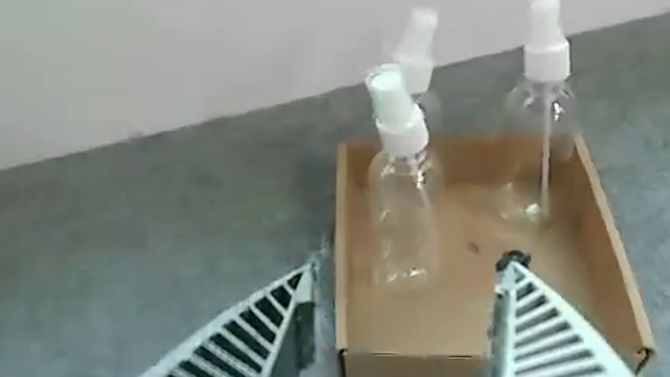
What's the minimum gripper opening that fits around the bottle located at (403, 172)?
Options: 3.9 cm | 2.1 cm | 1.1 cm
3.9 cm
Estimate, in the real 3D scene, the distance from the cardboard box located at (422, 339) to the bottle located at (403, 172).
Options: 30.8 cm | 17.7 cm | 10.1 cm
10.1 cm
